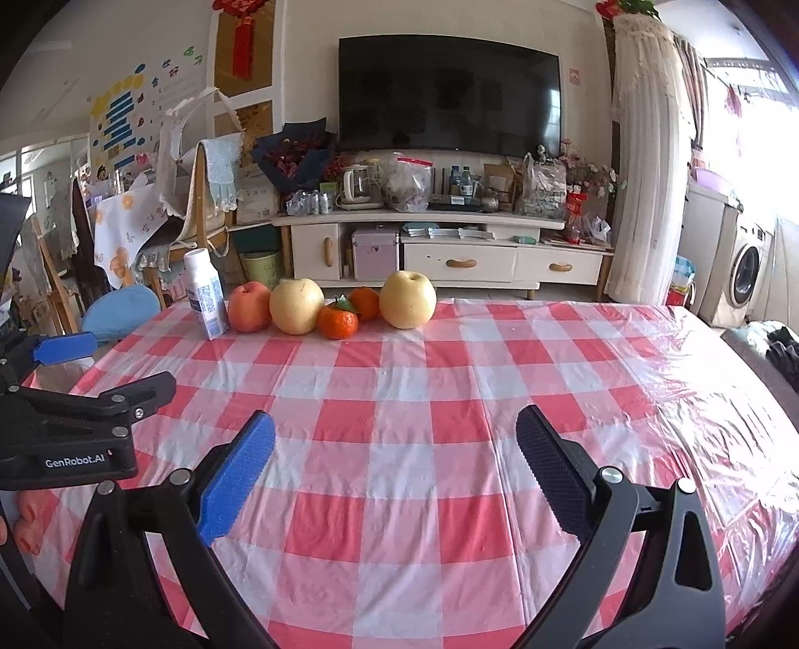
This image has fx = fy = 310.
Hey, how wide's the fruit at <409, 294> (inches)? 3.1
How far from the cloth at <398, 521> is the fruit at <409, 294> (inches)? 11.0
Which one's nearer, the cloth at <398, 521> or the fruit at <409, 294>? cloth
